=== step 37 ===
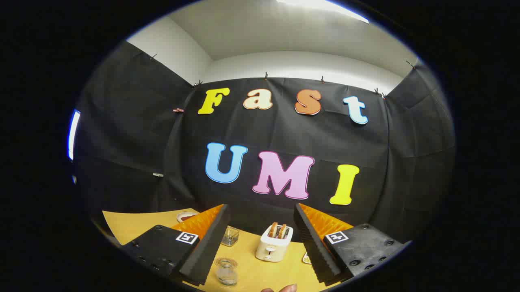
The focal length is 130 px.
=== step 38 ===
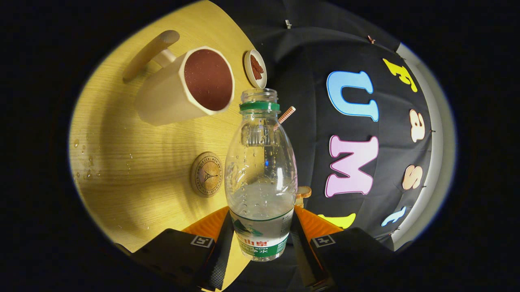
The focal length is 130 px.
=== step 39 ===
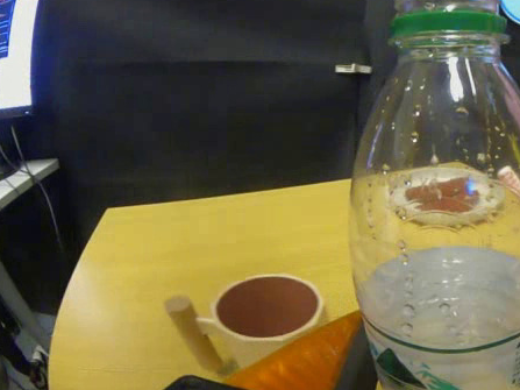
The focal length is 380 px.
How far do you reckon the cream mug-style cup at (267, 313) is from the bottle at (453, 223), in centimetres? Just about 22.9 cm.
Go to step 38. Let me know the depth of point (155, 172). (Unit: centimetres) That's 15.2 cm.
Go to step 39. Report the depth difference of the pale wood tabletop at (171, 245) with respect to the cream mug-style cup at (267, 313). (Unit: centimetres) By about 26.1 cm.
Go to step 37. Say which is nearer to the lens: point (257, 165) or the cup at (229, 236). Closer: the cup at (229, 236)
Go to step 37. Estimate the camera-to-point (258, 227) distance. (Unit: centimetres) The camera is 71.3 cm from point (258, 227).
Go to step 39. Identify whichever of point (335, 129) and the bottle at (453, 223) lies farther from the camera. That would be point (335, 129).
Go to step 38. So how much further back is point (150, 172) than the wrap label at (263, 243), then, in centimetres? It's 4.6 cm deeper.
